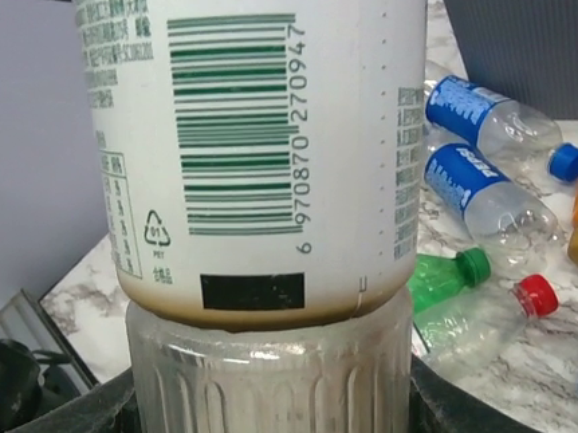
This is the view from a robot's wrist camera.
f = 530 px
Could a parallel gripper set to 3.8 inches close around the blue-labelled bottle at pixel (514, 227)? Answer yes or no.
yes

Depth reading at the blue-labelled bottle at pixel (514, 227)? In inches, please.
16.5

Give me the longest visible dimension of the blue-labelled bottle at pixel (514, 227). In inches, please.
5.5

Depth to the green bottle at pixel (439, 278), please. In inches, please.
17.0

